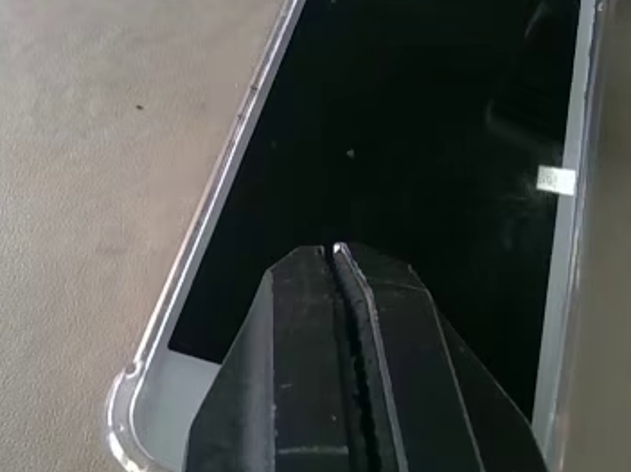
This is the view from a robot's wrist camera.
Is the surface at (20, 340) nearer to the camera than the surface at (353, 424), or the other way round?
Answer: The surface at (353, 424)
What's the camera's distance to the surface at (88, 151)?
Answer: 13.7 cm
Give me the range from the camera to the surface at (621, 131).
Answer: 13.9 cm
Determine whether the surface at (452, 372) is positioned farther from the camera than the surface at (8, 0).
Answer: No
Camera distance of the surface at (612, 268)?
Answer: 12.5 cm
